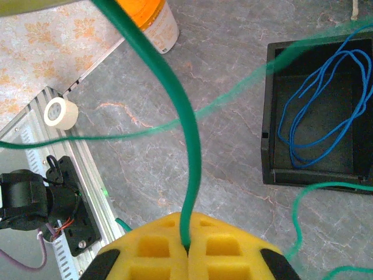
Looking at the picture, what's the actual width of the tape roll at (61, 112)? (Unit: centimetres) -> Probably around 7.6 cm.
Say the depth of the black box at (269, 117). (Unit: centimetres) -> 27.5 cm or so.
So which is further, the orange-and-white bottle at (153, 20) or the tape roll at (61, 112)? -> The tape roll is the more distant one.
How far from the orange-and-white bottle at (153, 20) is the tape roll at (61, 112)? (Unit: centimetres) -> 28.1 cm or so.
